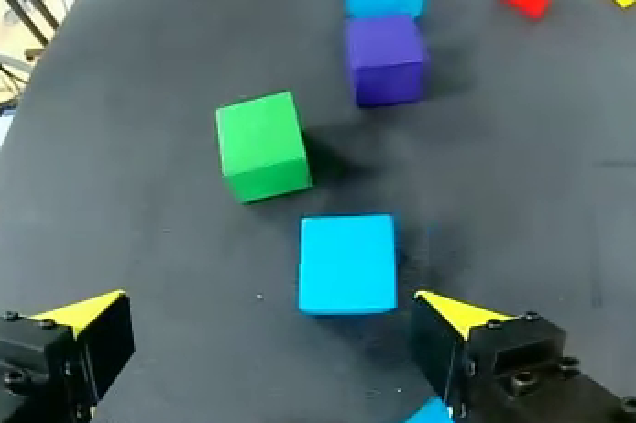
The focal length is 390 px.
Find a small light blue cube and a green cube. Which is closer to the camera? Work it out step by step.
Small light blue cube: at (349, 249), depth ≈ 11.7 cm
Green cube: at (263, 149), depth ≈ 13.8 cm
Comparison: 11.7 < 13.8
Closer: small light blue cube
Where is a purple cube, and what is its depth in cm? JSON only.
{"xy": [385, 46], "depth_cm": 15.1}
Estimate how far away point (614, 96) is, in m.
0.155
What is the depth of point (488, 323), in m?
0.073
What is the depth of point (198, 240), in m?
0.157
